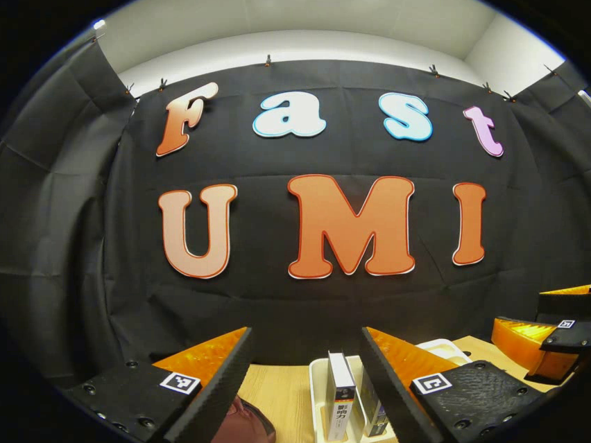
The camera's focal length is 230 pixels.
**From where the camera sits, does pixel (x=438, y=210) lie nearer than pixel (x=406, y=376)?
A: Yes B: No**
B: No

**What depth would a depth sensor at the camera report for pixel (x=169, y=289)?
A: 65.8 centimetres B: 31.3 centimetres C: 7.1 centimetres D: 14.9 centimetres**
A: 65.8 centimetres

**what depth is pixel (x=338, y=232) at
A: 15.7 centimetres B: 30.4 centimetres C: 59.0 centimetres D: 8.1 centimetres**
C: 59.0 centimetres

**Which one is farther, camera-wise: pixel (x=152, y=88) or pixel (x=250, y=114)?
A: pixel (x=250, y=114) B: pixel (x=152, y=88)**
B: pixel (x=152, y=88)

**What depth would a depth sensor at the camera report for pixel (x=289, y=276)?
A: 84.9 centimetres B: 59.8 centimetres C: 120.5 centimetres**
B: 59.8 centimetres

**Roughly how far is pixel (x=169, y=289) from pixel (x=289, y=276) in the actual scene?
A: 44.3 centimetres B: 86.6 centimetres**
A: 44.3 centimetres

